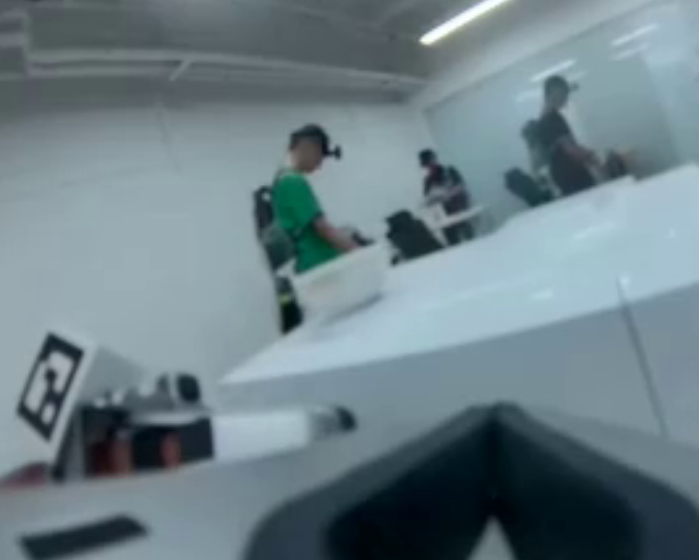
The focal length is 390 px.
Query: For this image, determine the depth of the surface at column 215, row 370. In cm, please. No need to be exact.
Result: 314 cm or so.
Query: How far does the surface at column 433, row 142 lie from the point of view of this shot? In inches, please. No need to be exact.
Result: Maybe 216 in.
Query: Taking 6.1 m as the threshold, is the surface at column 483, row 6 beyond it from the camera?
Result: no
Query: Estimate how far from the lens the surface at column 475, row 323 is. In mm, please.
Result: About 223 mm.
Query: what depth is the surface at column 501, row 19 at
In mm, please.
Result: Estimated at 4245 mm.
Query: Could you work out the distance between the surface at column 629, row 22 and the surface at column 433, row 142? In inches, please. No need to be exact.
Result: Straight line: 126 in.
